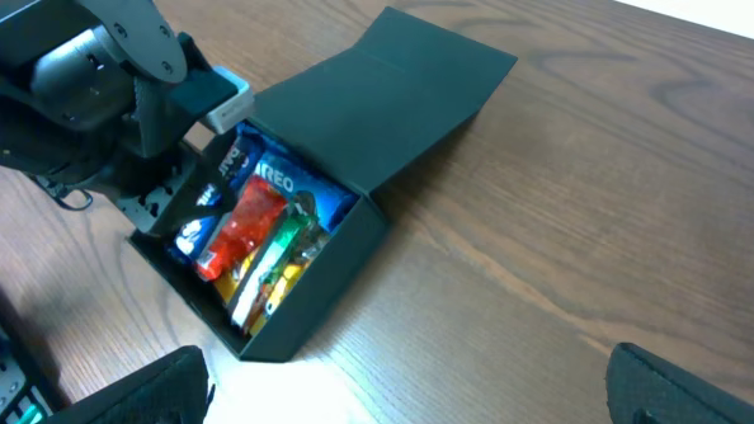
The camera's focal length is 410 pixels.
Input: Sideways distance, fingertips to the box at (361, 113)?
Output: From here, 4.6 cm left.
Input: The blue Oreo pack at (236, 166), left of the hand or right of it?
Output: That's left.
Input: Is the blue Oreo pack at (236, 166) beyond where the jaws end up after a 20 cm advance along their pointing direction? (Y/N)
Output: Y
